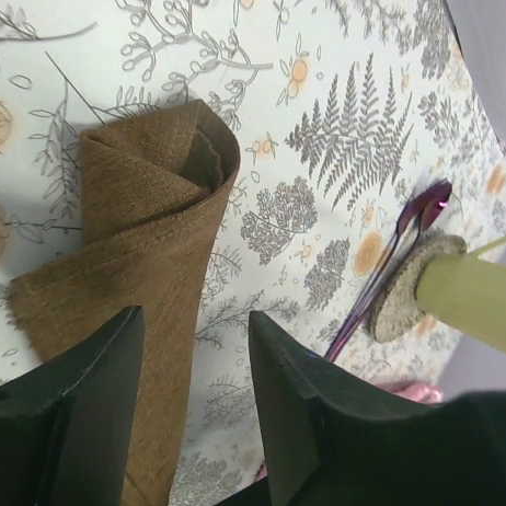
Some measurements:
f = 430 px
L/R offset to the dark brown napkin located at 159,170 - 1.5 centimeters left.
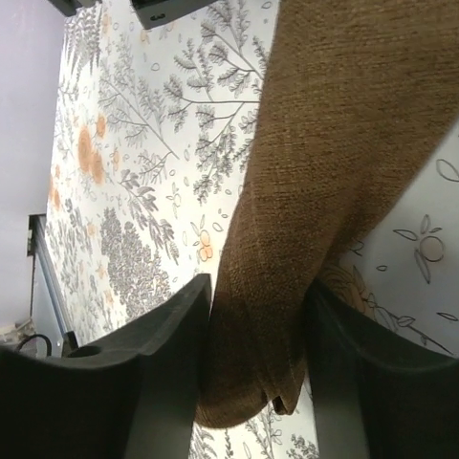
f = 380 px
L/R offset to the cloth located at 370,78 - 3.2 centimeters right.
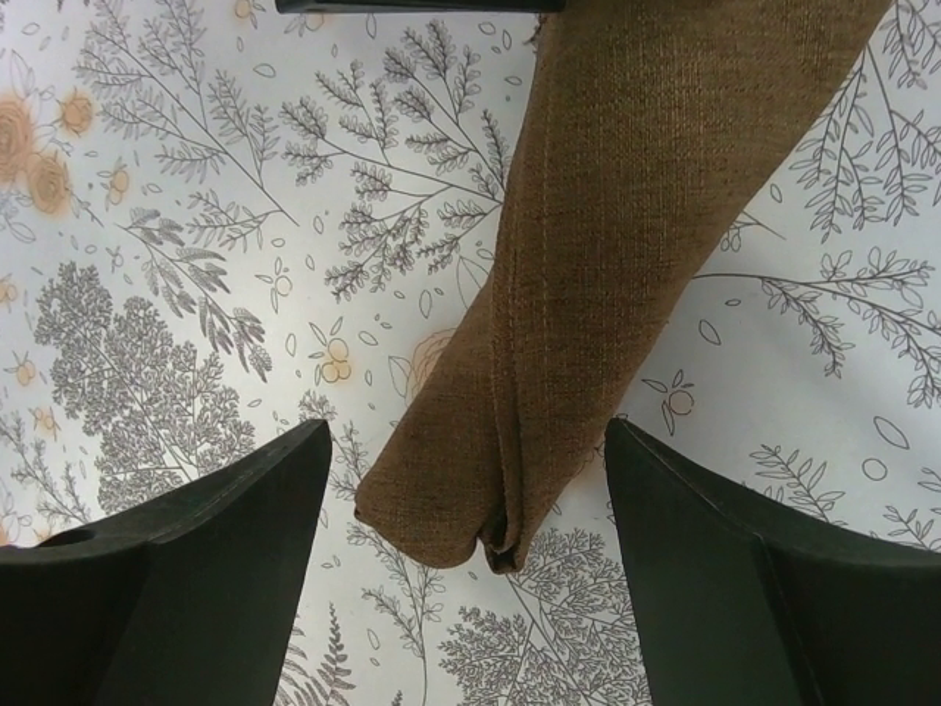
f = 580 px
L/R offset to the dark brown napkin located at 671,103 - 5.2 centimeters right.
